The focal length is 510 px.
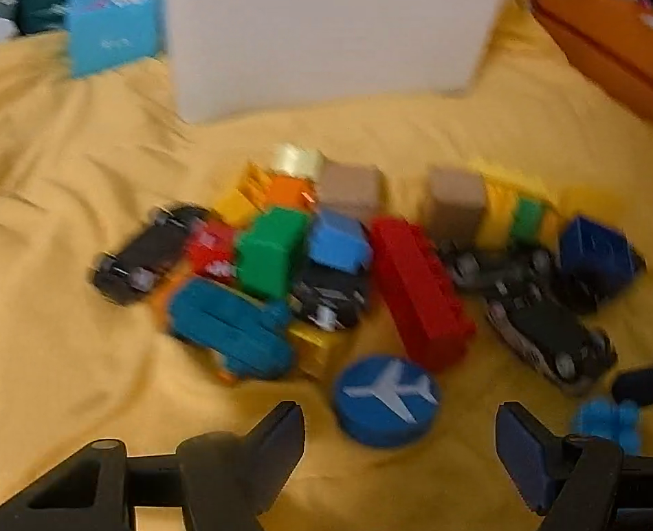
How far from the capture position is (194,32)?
28.3 centimetres

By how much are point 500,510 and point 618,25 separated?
46.6 cm

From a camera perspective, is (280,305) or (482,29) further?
(482,29)

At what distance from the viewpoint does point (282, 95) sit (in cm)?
34.2

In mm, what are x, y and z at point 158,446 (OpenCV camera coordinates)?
(-61, 62, 167)

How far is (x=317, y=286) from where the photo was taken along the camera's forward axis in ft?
0.669

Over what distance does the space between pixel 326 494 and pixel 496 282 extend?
0.396ft

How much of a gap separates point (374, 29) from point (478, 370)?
9.48 inches

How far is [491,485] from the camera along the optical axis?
0.537ft

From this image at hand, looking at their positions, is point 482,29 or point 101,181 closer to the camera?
point 101,181

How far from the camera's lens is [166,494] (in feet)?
0.288

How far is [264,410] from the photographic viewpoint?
0.179 meters

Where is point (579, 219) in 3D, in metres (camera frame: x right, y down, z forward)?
(0.120, -0.024, 0.224)

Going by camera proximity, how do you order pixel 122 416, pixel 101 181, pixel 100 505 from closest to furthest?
pixel 100 505 → pixel 122 416 → pixel 101 181

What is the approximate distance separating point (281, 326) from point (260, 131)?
17.5 cm

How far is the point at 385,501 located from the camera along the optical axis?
158 millimetres

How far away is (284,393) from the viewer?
18.5 cm

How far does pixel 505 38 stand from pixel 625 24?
122 mm

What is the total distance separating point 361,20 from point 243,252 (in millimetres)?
196

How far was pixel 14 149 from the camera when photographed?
0.992 ft

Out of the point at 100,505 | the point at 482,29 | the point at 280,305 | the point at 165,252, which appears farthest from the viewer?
the point at 482,29

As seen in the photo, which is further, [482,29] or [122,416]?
[482,29]

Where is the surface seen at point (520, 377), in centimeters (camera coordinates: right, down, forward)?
(7.9, 4.6, 19.7)
